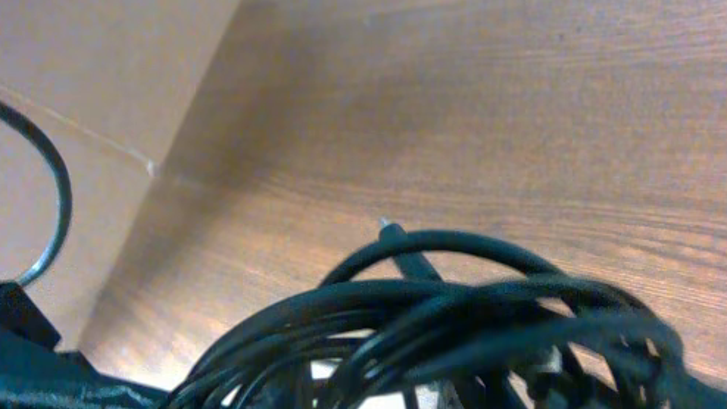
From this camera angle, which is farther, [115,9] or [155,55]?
[155,55]

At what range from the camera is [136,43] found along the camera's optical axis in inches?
31.57

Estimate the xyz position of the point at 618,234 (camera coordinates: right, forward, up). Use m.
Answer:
(0.192, 0.351, -0.023)

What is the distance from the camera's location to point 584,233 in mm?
366

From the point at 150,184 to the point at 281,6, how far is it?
383 millimetres

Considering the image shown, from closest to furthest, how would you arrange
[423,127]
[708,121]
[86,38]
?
[708,121]
[423,127]
[86,38]

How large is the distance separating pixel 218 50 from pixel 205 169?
27.2 cm

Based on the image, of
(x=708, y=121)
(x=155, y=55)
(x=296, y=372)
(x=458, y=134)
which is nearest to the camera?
(x=296, y=372)

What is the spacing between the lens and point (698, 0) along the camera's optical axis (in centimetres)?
38.0

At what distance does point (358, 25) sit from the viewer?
65.9cm

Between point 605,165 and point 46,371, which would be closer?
point 46,371

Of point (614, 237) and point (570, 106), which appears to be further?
point (570, 106)

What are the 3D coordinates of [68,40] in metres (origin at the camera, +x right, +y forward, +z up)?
(-0.444, 0.731, 0.248)

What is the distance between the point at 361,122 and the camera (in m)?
0.577

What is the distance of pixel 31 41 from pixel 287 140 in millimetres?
405

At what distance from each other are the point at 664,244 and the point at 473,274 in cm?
14.7

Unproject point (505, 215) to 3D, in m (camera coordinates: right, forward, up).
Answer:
(0.125, 0.414, -0.010)

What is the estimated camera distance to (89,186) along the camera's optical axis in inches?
30.51

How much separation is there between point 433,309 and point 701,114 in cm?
36.6

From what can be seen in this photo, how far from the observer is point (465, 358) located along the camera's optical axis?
8.2cm

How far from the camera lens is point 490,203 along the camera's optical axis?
16.83 inches

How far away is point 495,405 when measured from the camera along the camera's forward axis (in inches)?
2.77

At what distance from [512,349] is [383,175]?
44.3 centimetres
